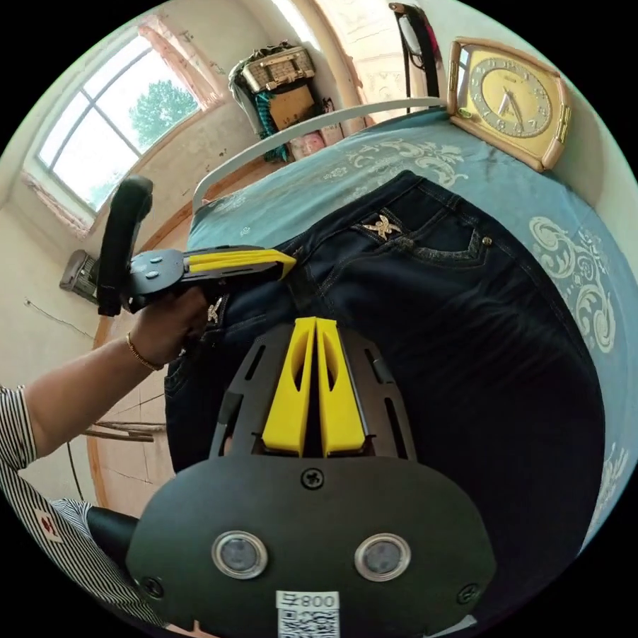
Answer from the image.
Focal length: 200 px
The depth at the point at (184,426) is 25.9 centimetres.
Depth comparison of the point at (167,176) and the point at (410,262): the farther is the point at (167,176).
The range offset of the point at (219,241) beyond the point at (198,413) is 24.5 centimetres.
From the lens, the point at (433,240) is about 27.9 centimetres away.
The point at (249,219) is at a depth of 50.6 centimetres.
Going straight from the point at (433,240) to the point at (198,413) covers 47.6 centimetres.
In the real scene, the point at (167,176) and the point at (410,262) are separated by 379.4 centimetres, point to point.
